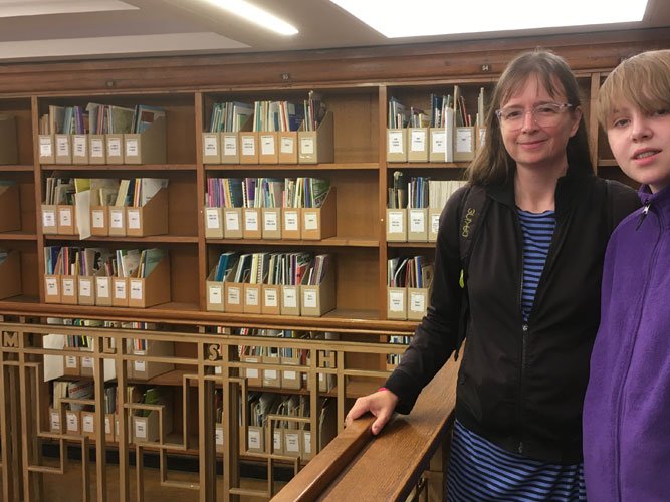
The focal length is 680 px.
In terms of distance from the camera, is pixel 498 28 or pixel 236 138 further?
pixel 236 138

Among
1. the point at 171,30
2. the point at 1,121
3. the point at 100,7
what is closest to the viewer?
the point at 100,7

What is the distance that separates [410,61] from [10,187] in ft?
9.09

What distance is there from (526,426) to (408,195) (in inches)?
101

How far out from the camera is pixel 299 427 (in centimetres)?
394

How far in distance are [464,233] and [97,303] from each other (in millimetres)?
3362

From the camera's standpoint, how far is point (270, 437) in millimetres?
2579

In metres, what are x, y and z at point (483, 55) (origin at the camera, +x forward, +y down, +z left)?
(3.36, -0.98, -0.74)

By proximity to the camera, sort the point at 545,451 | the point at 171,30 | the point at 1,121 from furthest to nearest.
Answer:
the point at 1,121
the point at 171,30
the point at 545,451

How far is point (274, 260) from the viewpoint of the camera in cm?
391

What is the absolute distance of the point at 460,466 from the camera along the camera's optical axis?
127 centimetres

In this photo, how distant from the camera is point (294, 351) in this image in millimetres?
3978

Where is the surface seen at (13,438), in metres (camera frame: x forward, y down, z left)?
(3.01, 0.81, 1.39)

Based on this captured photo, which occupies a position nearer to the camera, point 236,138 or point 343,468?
point 343,468

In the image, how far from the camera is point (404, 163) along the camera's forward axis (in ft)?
11.8

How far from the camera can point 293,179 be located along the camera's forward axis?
4.12 meters

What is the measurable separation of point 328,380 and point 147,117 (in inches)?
74.6

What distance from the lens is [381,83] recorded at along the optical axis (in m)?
3.56

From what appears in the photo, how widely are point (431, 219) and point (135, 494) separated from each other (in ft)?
7.68

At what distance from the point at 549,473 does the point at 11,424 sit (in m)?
2.60

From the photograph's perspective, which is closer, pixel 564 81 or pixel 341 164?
pixel 564 81

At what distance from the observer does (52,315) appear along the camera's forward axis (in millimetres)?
2632

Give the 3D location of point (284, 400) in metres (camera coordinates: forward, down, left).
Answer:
(4.06, 0.89, 0.30)
